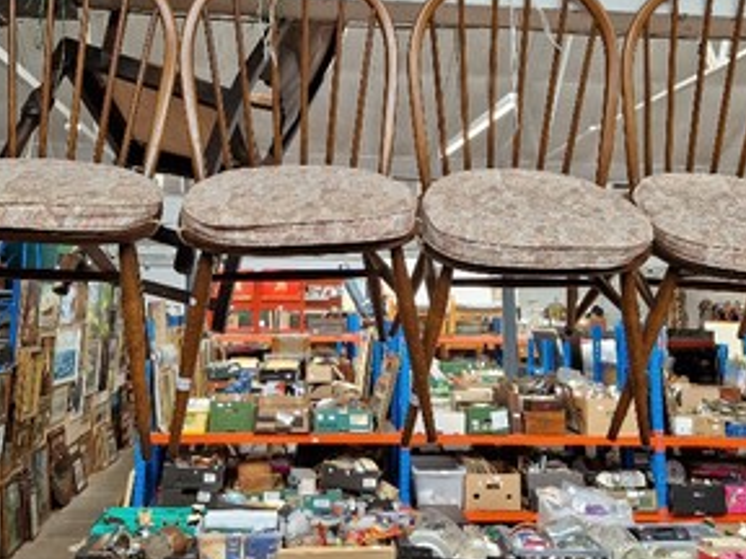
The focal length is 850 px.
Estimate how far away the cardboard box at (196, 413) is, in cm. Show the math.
Edge pixels: (199, 396), (194, 435)
True size ≈ 19.1 cm
Size in pixels = √((199 − 194)² + (435 − 396)²) = 39 px
Distance from the camera = focal length × true size / size in pixels = 850 × 19.1 / 39 = 416.3 cm
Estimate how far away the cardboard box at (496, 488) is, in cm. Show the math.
Edge pixels: (464, 492), (522, 492)
True size ≈ 27.6 cm
Size in pixels = 522 − 464 = 58 px
Distance from the camera = focal length × true size / size in pixels = 850 × 27.6 / 58 = 404.5 cm
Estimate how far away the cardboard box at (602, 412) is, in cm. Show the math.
Edge pixels: (571, 414), (635, 414)
True size ≈ 32.6 cm
Size in pixels = 635 − 571 = 64 px
Distance from the camera = focal length × true size / size in pixels = 850 × 32.6 / 64 = 433.0 cm
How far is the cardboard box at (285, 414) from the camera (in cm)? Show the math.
Edge pixels: (255, 415), (310, 415)
True size ≈ 27.4 cm
Size in pixels = 310 − 255 = 55 px
Distance from the camera = focal length × true size / size in pixels = 850 × 27.4 / 55 = 423.5 cm
